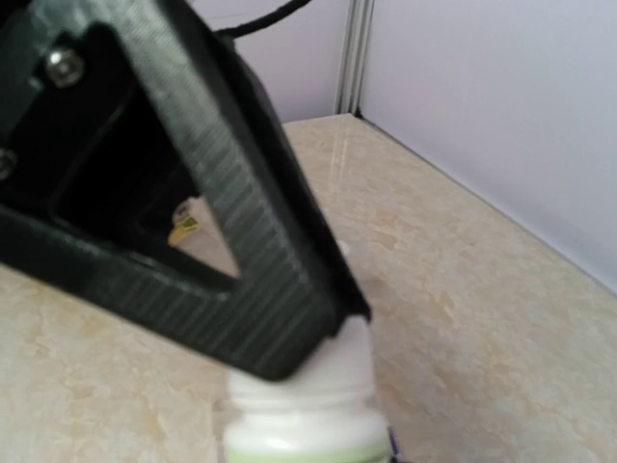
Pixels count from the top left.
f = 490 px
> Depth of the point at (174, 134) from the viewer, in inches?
3.0 inches
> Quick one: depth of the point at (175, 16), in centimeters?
7.7 centimeters
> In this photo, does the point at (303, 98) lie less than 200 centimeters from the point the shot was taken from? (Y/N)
Y
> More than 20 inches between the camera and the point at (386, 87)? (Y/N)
Y
